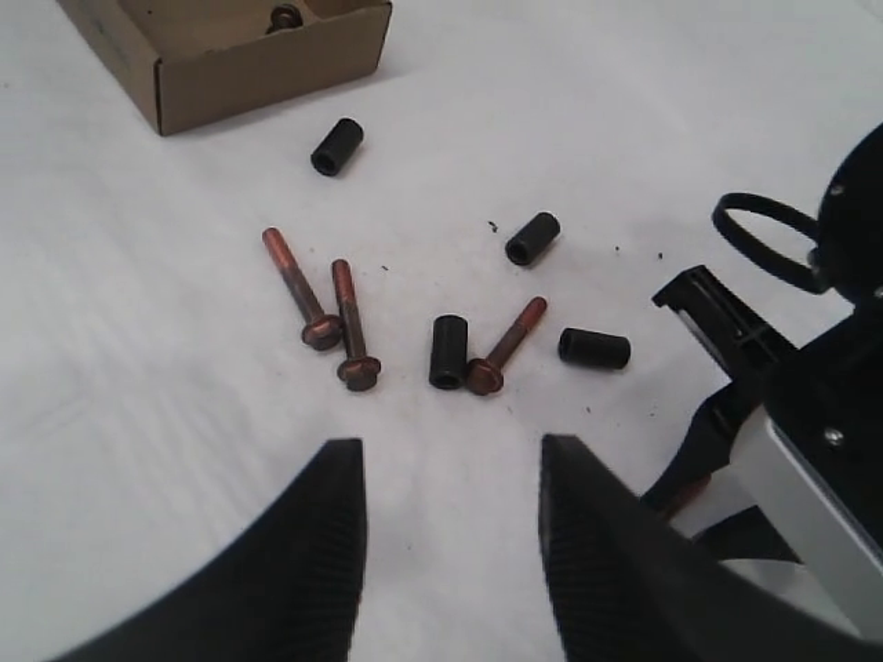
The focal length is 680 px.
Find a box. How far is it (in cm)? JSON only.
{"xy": [276, 69], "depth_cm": 38.1}
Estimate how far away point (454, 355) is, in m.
0.324
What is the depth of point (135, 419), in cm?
27.8
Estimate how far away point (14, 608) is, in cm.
23.1
